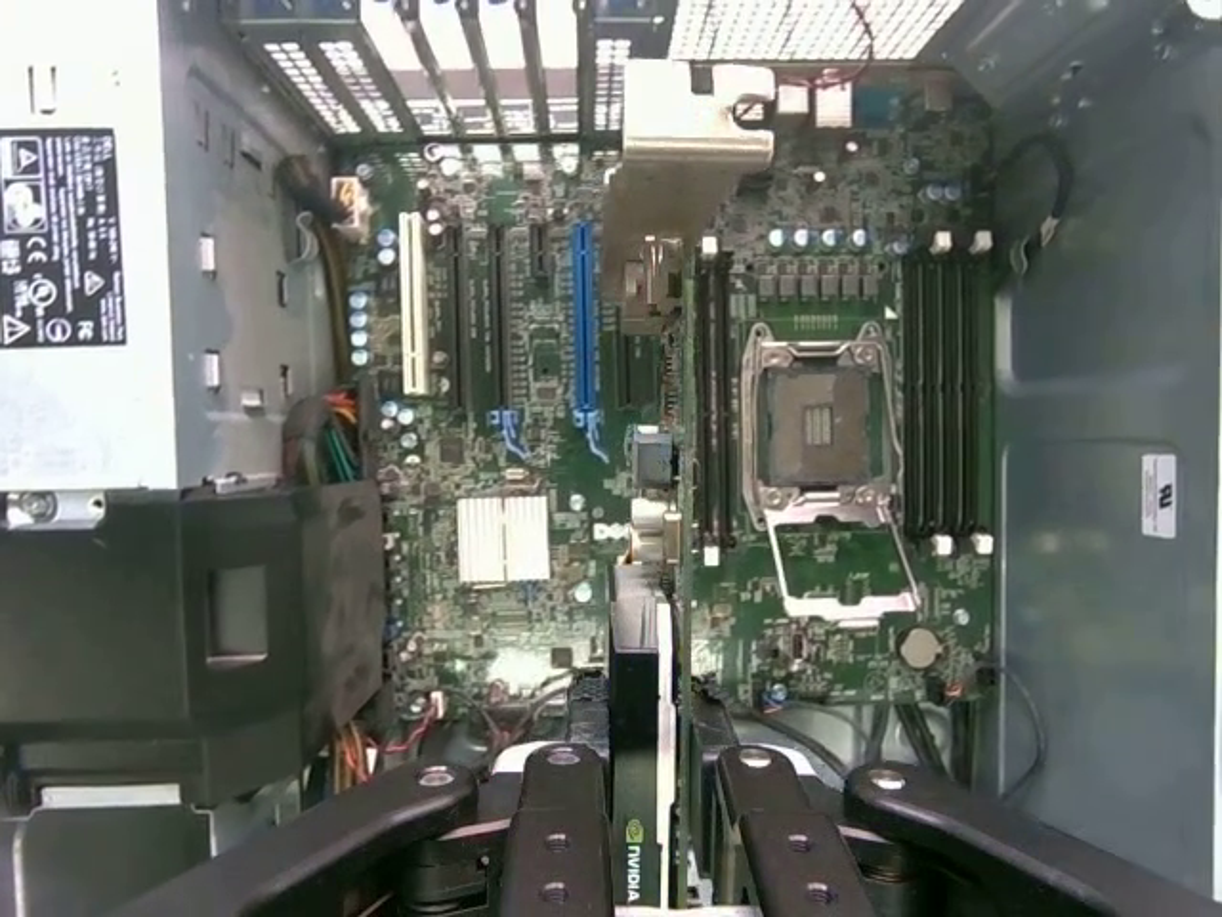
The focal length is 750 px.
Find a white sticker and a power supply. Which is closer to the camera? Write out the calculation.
White sticker: pixel (1158, 493), depth ≈ 27.3 cm
Power supply: pixel (94, 287), depth ≈ 22.3 cm
Compare the depths: 22.3 < 27.3
Answer: power supply
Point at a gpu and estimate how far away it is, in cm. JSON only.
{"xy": [644, 755], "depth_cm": 12.8}
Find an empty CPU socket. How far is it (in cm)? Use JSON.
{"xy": [821, 438], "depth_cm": 37.6}
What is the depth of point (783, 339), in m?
0.375
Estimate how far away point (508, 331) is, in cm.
36.9
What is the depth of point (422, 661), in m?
0.377
